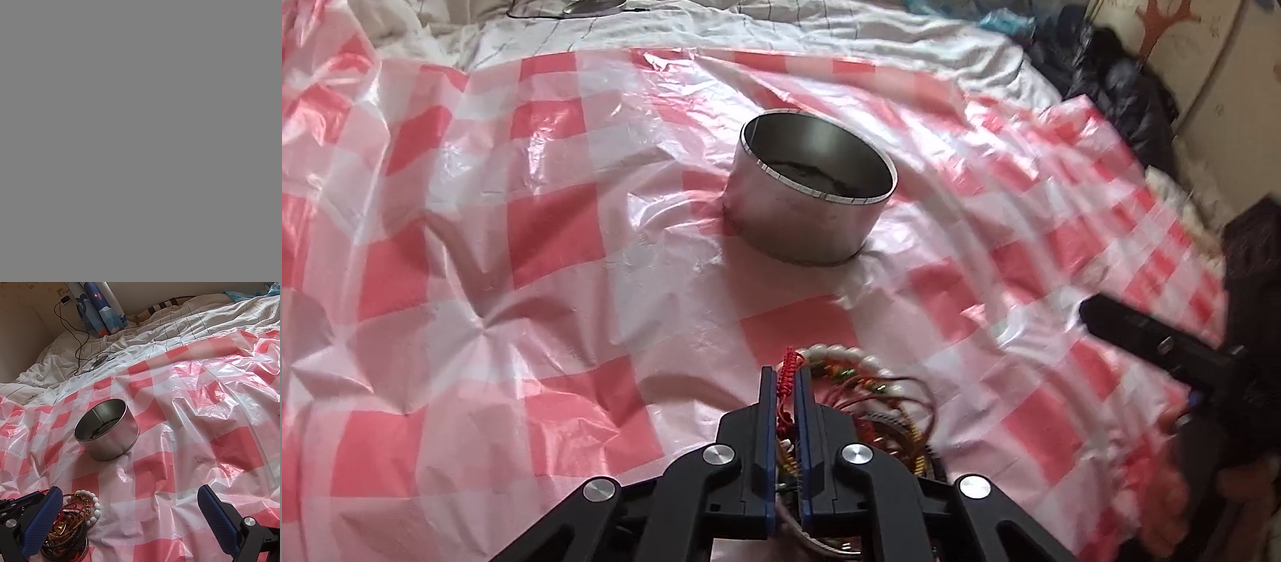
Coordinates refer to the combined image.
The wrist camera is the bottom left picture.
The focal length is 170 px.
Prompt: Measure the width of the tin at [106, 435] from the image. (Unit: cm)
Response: roughly 8.9 cm

